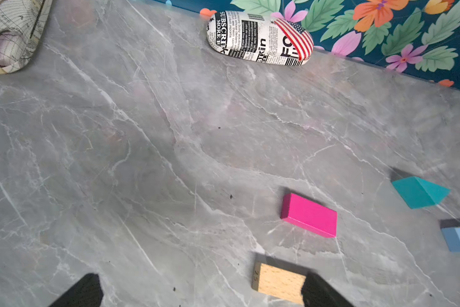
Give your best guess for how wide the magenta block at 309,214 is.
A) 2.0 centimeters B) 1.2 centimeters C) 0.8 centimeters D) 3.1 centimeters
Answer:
D
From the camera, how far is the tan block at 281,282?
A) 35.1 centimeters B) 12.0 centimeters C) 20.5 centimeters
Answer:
C
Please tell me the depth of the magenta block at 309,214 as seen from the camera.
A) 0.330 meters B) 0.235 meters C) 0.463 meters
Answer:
B
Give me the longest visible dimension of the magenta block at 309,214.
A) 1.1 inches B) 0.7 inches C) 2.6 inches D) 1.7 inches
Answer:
C
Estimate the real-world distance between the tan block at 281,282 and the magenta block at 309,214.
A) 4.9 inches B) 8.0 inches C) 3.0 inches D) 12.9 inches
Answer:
C
